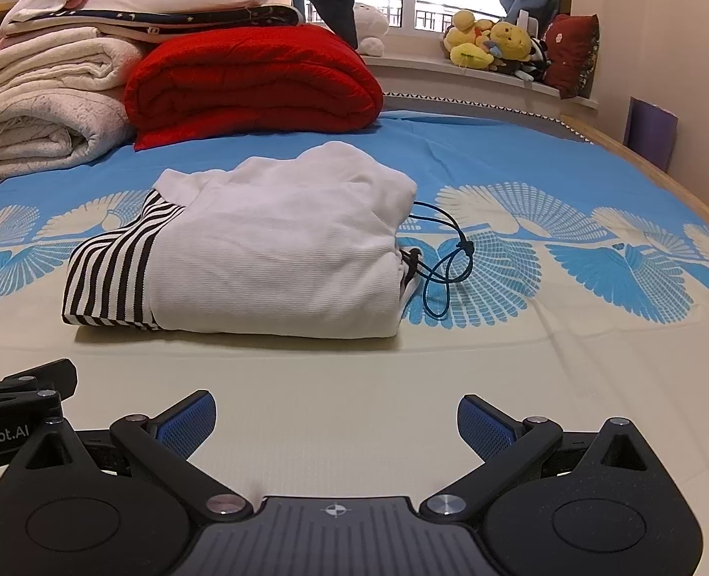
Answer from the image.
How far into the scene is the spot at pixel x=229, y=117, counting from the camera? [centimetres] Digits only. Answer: 71.6
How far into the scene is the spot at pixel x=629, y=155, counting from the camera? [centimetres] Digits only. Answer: 89.1
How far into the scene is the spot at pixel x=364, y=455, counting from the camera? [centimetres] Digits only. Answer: 21.7
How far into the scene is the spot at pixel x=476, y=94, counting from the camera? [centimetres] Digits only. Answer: 116.4
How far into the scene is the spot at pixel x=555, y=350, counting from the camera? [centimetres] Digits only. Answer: 28.9
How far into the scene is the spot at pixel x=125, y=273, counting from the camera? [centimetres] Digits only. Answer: 25.9
